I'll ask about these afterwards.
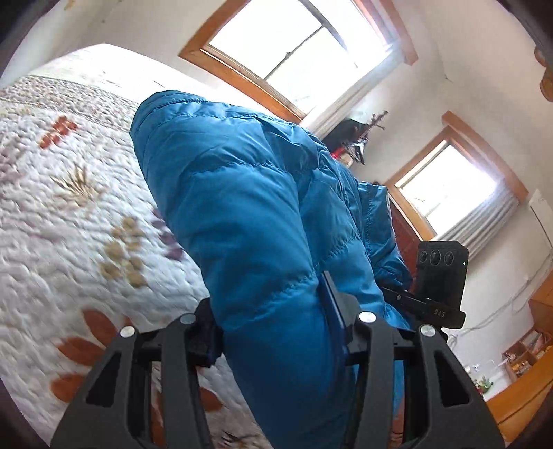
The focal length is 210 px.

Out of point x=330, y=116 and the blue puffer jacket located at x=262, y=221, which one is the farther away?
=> Point x=330, y=116
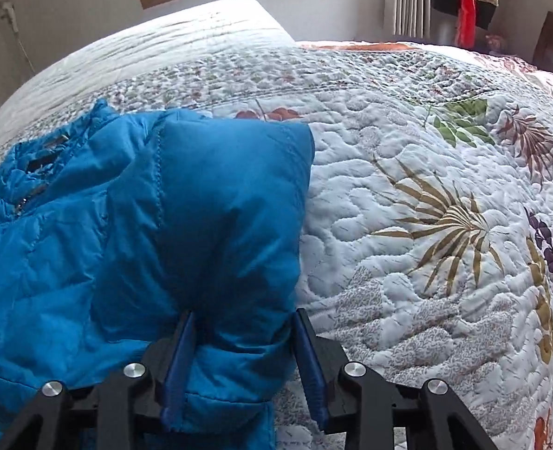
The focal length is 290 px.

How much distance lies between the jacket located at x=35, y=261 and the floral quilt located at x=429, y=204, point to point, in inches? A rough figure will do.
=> Approximately 10 in
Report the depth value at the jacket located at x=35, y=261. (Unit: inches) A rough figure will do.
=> Approximately 5 in
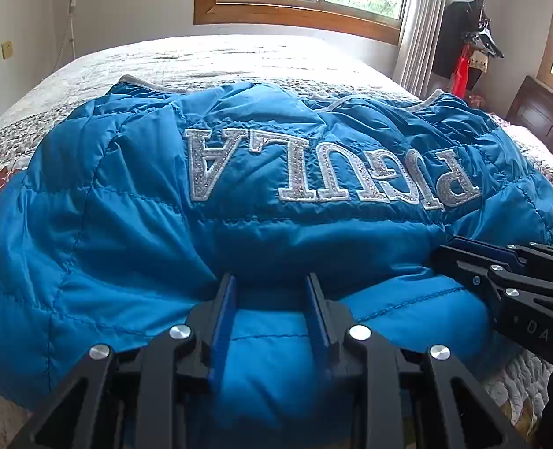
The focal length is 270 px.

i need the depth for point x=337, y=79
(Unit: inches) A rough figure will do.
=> Approximately 18 in
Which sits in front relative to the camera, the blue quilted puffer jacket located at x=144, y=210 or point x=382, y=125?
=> The blue quilted puffer jacket located at x=144, y=210
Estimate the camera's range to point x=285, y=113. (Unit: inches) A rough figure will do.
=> Approximately 7 in
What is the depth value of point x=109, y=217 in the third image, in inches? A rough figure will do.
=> Approximately 4 in
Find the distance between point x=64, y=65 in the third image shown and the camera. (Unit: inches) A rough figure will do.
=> Approximately 41 in
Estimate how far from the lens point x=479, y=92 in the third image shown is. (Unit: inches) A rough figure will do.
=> Approximately 69 in
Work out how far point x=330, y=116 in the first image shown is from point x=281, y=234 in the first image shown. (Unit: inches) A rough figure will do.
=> Approximately 90 in
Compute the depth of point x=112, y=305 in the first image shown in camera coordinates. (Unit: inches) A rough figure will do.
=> Approximately 5 in
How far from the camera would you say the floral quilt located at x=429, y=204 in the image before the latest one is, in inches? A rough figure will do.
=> Approximately 7 in
